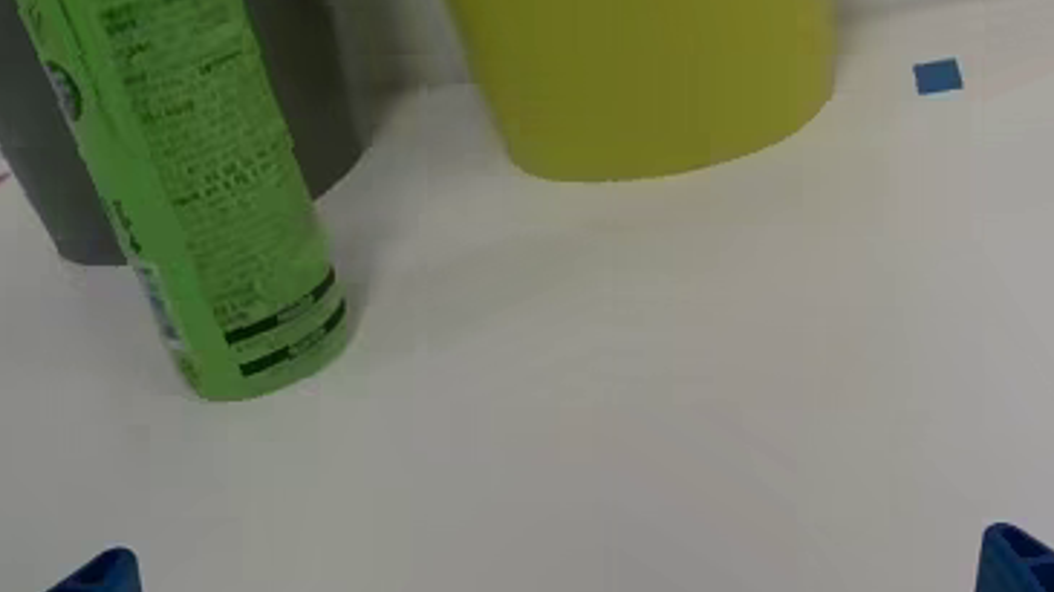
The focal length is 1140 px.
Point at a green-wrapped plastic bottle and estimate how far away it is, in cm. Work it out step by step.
Location: (140, 18)
Edge pixels: (60, 105), (251, 29)
Span in the image = √((251 − 60)² + (105 − 29)²) = 206 px
Actual span ≈ 6.2 cm
Depth = focal length × actual span / span in the image = 1140 × 6.2 / 206 = 34.3 cm
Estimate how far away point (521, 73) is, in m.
0.477
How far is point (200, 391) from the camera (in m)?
0.387
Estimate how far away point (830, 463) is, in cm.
29.0
